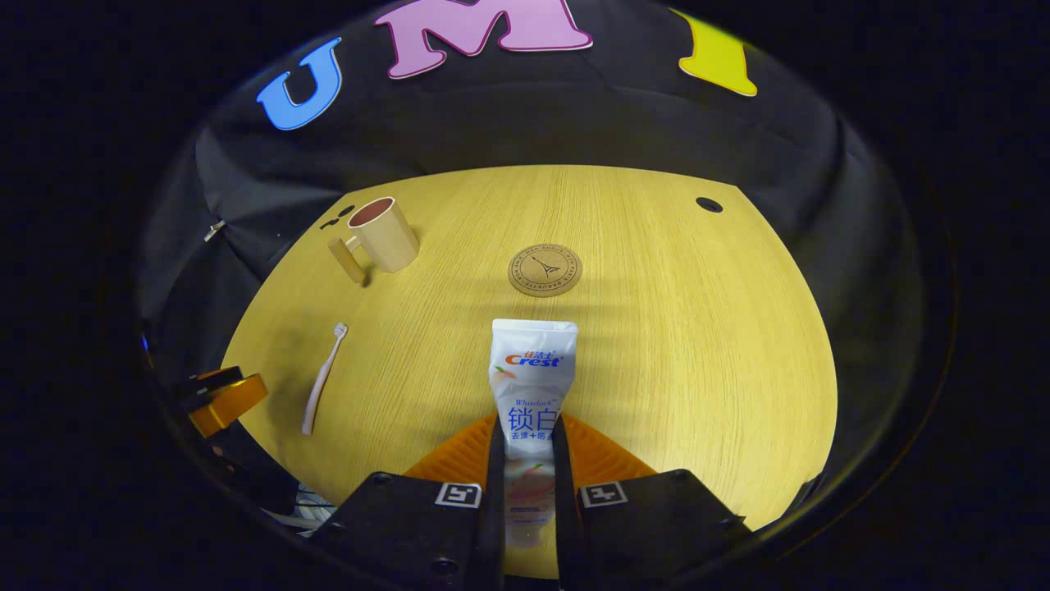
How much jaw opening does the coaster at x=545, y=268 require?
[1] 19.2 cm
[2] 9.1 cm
2
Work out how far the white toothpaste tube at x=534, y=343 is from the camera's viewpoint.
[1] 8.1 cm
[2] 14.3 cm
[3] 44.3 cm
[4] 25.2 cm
2
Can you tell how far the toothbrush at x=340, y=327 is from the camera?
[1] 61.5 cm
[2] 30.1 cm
2
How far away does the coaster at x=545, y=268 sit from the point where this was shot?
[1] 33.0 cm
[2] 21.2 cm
1
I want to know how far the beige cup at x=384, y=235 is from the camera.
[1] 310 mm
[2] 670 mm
1
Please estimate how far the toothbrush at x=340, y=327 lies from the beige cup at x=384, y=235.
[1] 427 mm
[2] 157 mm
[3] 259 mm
2
